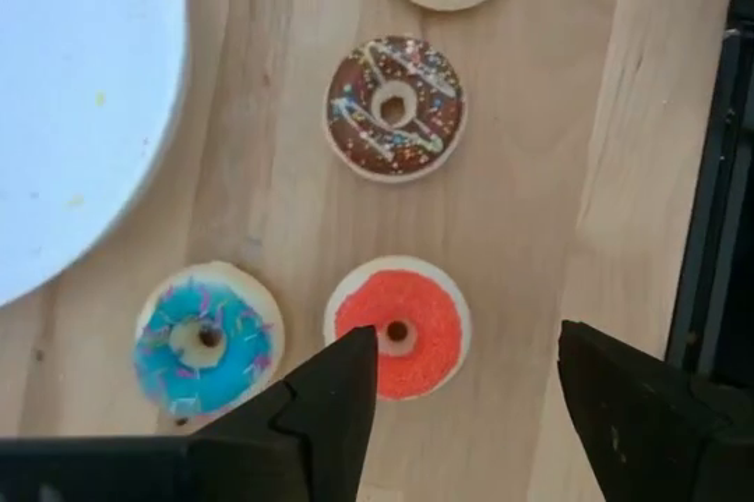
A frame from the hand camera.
How far should the end effector advance along its axis to be level with the brown tiny donut at (393,109)? In mm, please. A rough figure will do. Say it as you would aloud.
Sixty-seven millimetres
What's the remaining forward stroke to the red donut at (401,332)? In mm, please. A rough figure will do. Say it as you would aloud.
Thirty-nine millimetres
In image terms, is the blue tiny donut at (205,339) left of the end effector? (yes/no)
Yes
Vertically, in the tool's frame, how far is it from the tool tip's line to the brown tiny donut at (393,109)? In mm, please. A rough figure will do. Say it as you would aloud.
Fifty millimetres up
How far must the arm move sideways so the gripper is aligned with the red donut at (401,332)? In mm, please. A rough figure will do. Say it as you would aloud.
Seventeen millimetres left
What left-right shift would put the TCP in line with the brown tiny donut at (393,109)? In mm, please. A rough figure will do. Say it as you would aloud.
Twenty-one millimetres left
Q: Based on the wrist camera image, which vertical direction must the end effector shift to point directly at the blue tiny donut at (205,339)?
Down
